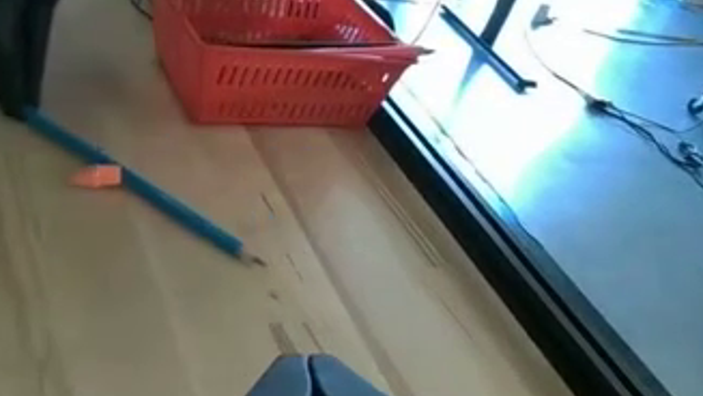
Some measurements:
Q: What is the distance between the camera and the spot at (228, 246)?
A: approximately 33.8 centimetres
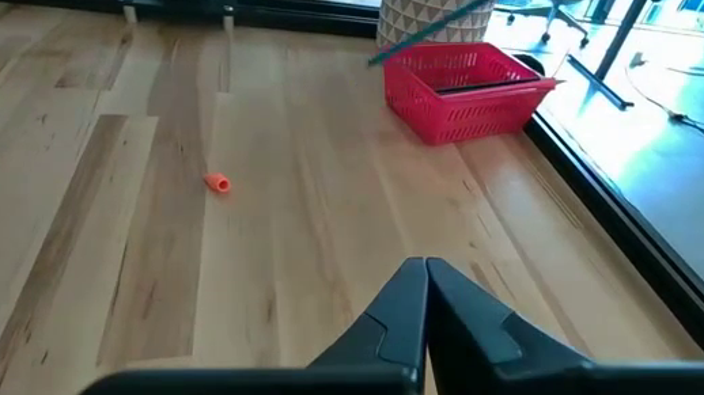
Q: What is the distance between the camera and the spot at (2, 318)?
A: approximately 23.5 centimetres
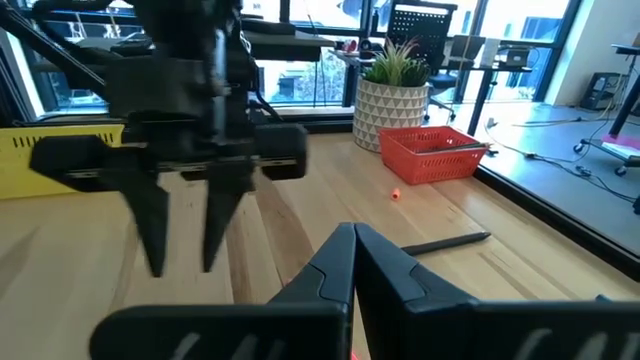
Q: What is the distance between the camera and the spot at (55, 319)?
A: approximately 25.2 centimetres
